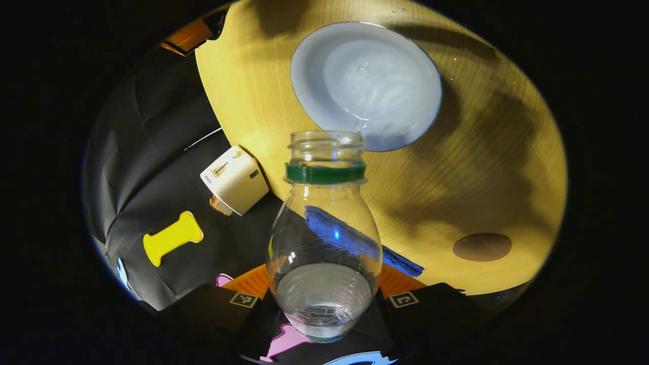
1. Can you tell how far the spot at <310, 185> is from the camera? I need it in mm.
78 mm
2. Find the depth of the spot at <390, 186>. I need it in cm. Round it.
18 cm
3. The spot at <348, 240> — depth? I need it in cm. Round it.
8 cm
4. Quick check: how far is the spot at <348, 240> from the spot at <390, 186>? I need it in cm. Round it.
12 cm
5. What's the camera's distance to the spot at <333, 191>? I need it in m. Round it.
0.08 m
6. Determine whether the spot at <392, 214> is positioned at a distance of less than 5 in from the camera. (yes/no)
no
